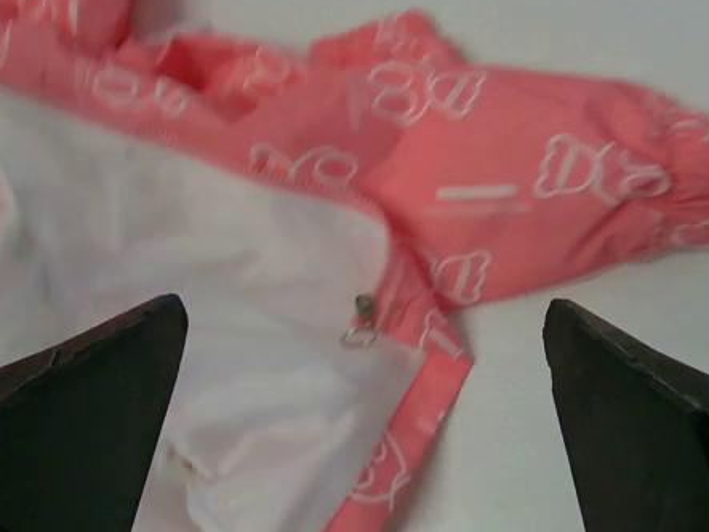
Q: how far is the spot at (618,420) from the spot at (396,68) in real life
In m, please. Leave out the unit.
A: 0.280
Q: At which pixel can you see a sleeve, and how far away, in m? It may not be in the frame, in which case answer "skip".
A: (548,165), 0.310 meters
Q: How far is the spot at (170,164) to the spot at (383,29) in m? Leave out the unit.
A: 0.158
